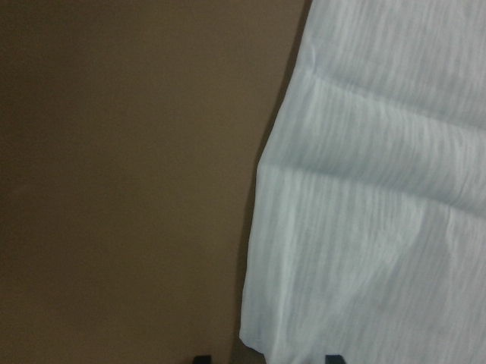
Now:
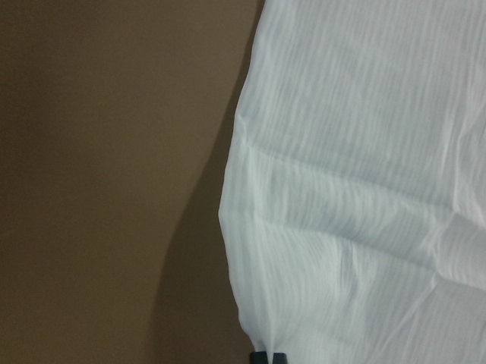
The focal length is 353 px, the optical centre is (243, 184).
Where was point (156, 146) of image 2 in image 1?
[202, 75]
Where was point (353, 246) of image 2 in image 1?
[451, 209]
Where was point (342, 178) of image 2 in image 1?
[440, 121]
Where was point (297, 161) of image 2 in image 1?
[383, 98]
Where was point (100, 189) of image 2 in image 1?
[131, 130]
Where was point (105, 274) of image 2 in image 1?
[139, 239]
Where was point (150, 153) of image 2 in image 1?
[194, 84]
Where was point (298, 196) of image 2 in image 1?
[384, 143]
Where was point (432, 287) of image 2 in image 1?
out of view
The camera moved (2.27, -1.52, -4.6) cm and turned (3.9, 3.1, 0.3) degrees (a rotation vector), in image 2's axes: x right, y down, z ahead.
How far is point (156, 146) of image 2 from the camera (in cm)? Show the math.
Same point in image 1: (202, 75)
Lens distortion: small
With the camera's turn undone = (202, 75) rotated by (-3.9, -3.1, -0.3) degrees = (183, 100)
Disparity in y = 100 - 146 = -46 px
Pixels from centre = 100 - 184 = -84 px
Depth = (focal length · move down - pixels from centre · move ahead) / disparity = (353 · (-1.52) - (-84) · (-4.6)) / (-46) = (-536.56 - 386.4) / (-46) = -922.96 / (-46) = 20.1 cm
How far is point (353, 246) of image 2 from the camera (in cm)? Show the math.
Same point in image 1: (451, 209)
Lens distortion: small
With the camera's turn undone = (451, 209) rotated by (-3.9, -3.1, -0.3) degrees = (428, 231)
Disparity in x = 428 - 353 = 75 px
Pixels from centre = 428 - 243 = 185 px
Depth = (focal length · move right - pixels from centre · move ahead) / disparity = (353 · 2.27 - 185 · (-4.6)) / 75 = (801.31 - (-851)) / 75 = 1652.31 / 75 = 22.0 cm
